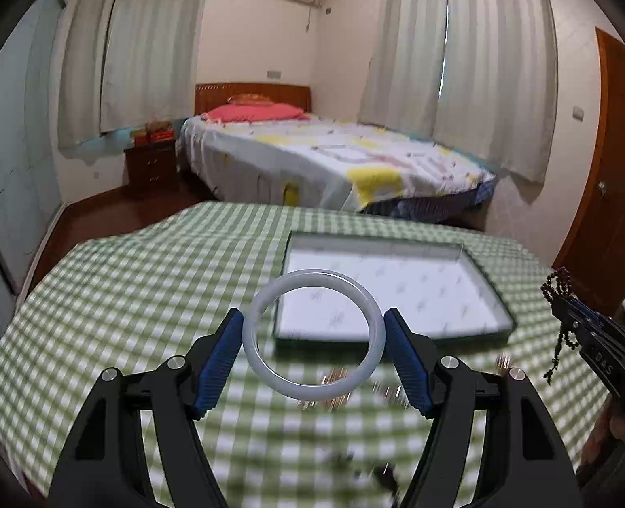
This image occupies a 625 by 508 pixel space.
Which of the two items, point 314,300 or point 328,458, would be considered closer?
point 328,458

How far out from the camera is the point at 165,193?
1852mm

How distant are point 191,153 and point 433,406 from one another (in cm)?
210.3

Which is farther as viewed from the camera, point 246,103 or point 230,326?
point 246,103

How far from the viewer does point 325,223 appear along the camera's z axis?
559 mm

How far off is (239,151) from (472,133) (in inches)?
60.08

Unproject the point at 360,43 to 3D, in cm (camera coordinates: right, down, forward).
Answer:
(47.7, -212.2, 181.1)

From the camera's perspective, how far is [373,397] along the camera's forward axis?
219 mm

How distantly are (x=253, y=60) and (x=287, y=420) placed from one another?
2.908 m

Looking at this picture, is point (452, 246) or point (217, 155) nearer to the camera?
point (452, 246)

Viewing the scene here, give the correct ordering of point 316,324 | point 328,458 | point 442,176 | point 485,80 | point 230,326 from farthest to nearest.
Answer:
point 485,80 → point 442,176 → point 316,324 → point 328,458 → point 230,326

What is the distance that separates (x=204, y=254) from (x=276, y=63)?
9.053 feet

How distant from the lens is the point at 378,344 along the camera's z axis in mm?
117

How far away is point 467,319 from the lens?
31.0 centimetres

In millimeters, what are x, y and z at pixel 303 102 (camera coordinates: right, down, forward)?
(-109, -1792, 2572)

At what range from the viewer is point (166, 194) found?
72.85 inches

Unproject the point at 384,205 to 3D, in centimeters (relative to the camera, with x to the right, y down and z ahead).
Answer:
(21.2, -14.5, 71.0)

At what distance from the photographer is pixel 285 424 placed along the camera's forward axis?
190mm

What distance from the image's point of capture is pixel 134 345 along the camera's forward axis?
230mm

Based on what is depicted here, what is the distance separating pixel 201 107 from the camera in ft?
6.236

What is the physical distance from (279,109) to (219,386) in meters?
2.368

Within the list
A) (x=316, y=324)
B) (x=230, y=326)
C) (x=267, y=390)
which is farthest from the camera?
(x=316, y=324)

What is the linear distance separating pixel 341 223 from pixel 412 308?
0.288m
